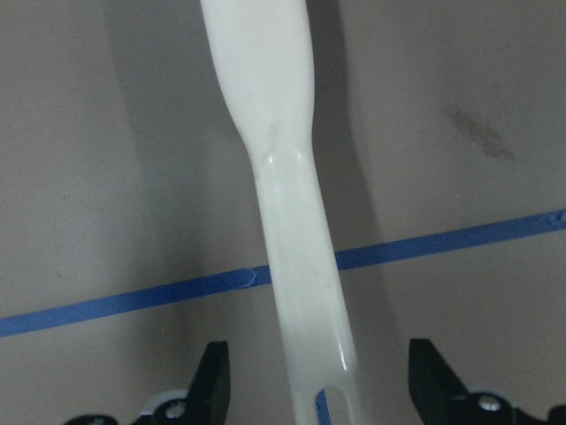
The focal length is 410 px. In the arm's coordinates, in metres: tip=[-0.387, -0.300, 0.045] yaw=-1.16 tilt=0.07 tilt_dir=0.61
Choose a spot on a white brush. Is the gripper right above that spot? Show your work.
White brush: at (258, 37)
Going straight down, the gripper lands at: (317, 361)
Offset right in the image ~ -0.019 m
Offset up in the image ~ 0.122 m
Image right, in the arm's axes = (cos(yaw), sin(yaw)) = (cos(-1.16), sin(-1.16)) = (0.399, -0.917)
Image up, in the arm's axes = (-sin(yaw), cos(yaw)) = (0.917, 0.399)
Move = offset right * image right + offset up * image up = -0.019 * (0.399, -0.917) + 0.122 * (0.917, 0.399) = (0.104, 0.066) m
Goal = tip + move = (-0.387, -0.300) + (0.104, 0.066) = (-0.283, -0.234) m
Distance to move = sqrt(0.104**2 + 0.066**2) = 0.123 m
Lined up (within 0.02 m)? 0.123 >= 0.02, so no
